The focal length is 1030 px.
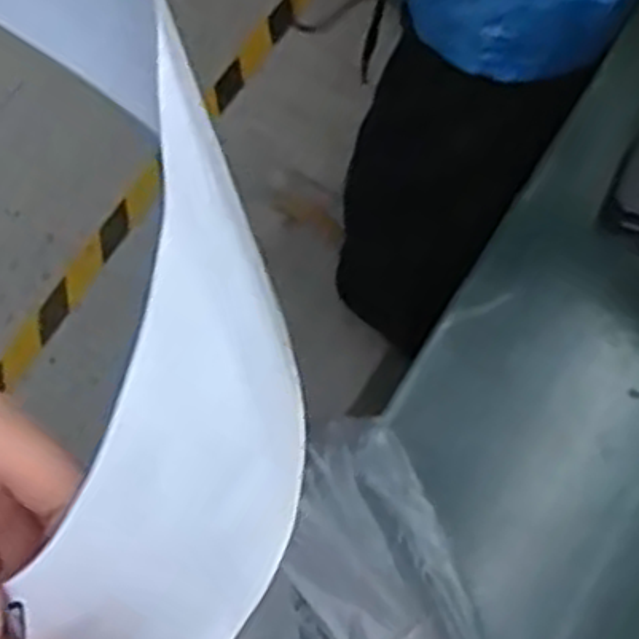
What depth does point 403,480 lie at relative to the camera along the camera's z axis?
2.167ft

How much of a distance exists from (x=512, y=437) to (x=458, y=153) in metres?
0.434

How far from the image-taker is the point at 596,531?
2.191 ft

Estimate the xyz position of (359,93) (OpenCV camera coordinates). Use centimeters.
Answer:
(6.1, -36.0, 167.5)

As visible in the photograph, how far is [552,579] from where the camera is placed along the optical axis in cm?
65.8

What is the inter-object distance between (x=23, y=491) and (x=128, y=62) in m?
0.158

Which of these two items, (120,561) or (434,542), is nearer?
(120,561)

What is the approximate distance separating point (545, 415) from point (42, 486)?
1.515 feet

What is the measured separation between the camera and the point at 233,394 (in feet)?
0.942

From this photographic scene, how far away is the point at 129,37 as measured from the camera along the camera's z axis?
35.1cm

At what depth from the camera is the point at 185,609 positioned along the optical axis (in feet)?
0.938

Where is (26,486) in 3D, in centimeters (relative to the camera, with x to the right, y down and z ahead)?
(-8.0, 4.6, 27.7)

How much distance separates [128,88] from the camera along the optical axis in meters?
0.362

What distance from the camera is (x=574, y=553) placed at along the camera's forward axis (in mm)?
664

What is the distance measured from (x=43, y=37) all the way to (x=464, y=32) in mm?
549

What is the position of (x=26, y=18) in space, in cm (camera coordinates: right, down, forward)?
(-10.3, -10.5, 36.3)

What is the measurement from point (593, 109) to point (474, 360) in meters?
0.235

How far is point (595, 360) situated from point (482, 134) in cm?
37.8

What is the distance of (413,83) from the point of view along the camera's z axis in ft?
3.406
